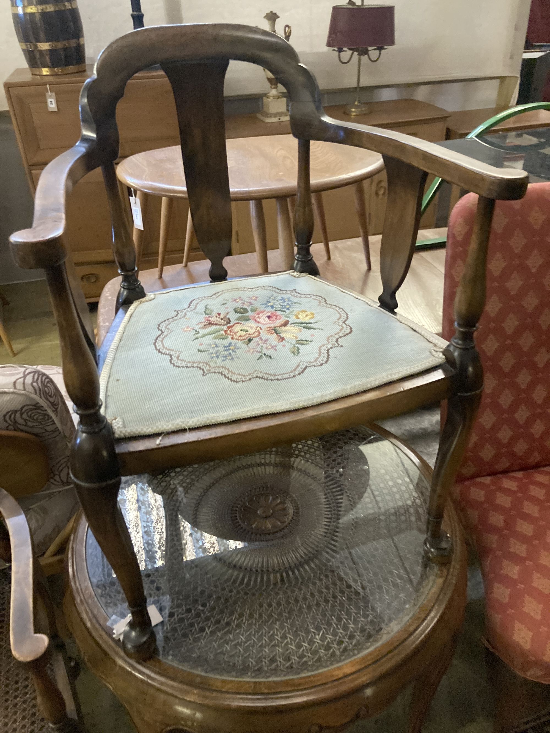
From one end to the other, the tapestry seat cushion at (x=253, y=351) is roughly 48 cm.
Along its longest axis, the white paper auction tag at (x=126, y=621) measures 7 cm.
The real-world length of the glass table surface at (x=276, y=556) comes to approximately 53 cm.
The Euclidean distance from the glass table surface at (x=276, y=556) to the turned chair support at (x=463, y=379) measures 41 cm.
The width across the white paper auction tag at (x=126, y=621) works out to 4 cm.
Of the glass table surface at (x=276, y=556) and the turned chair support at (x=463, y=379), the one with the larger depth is the glass table surface.
